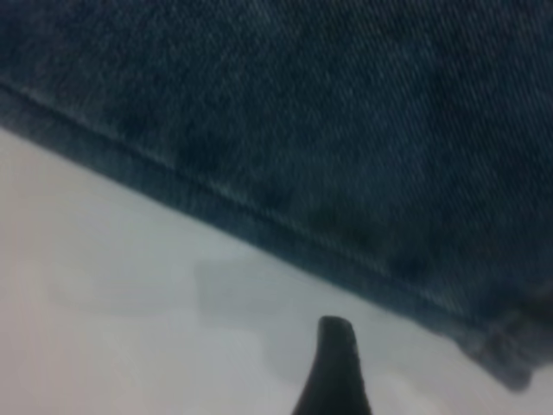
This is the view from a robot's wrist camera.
**Question:** What depth does the camera see the spot at (x=486, y=326) at? Measure in millimeters. Leave out the unit.
**Answer:** 153

**Question:** Please tell me the depth of the spot at (x=527, y=106) as seen from the camera. Measure in millimeters. Leave out the unit.
**Answer:** 131

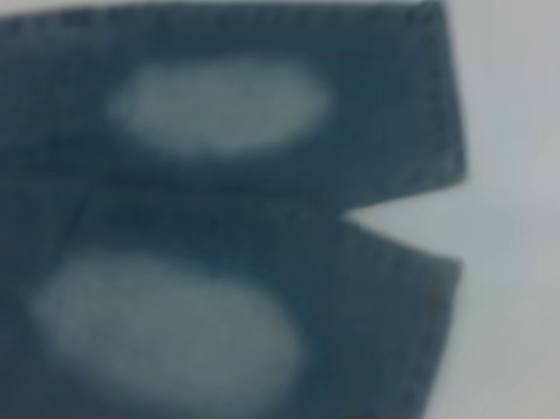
**Question:** What depth does the camera see the spot at (x=288, y=89) at? Measure in millimeters. Leave out the unit.
**Answer:** 658

**Question:** Please tell me the depth of the spot at (x=153, y=275) as seen from the camera. Measure in millimeters. Leave out the unit.
**Answer:** 573

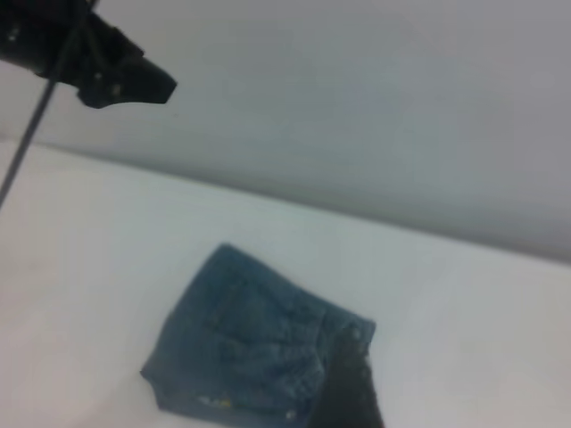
**Question:** What depth does the camera see the spot at (x=212, y=253) at? Measure in millimeters. Leave out the unit.
**Answer:** 895

**Question:** Please tell me the depth of the spot at (x=480, y=249) as seen from the camera. Measure in millimeters. Leave out the unit.
**Answer:** 845

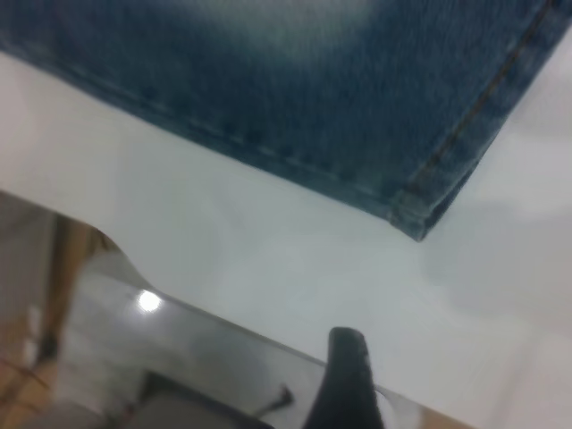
**Question:** What depth does the camera see the spot at (x=337, y=126) at? Measure in millimeters. Leave out the unit.
**Answer:** 293

**Question:** Please tell me the depth of the spot at (x=461, y=351) as seen from the camera. Measure in millimeters. Leave out the unit.
**Answer:** 296

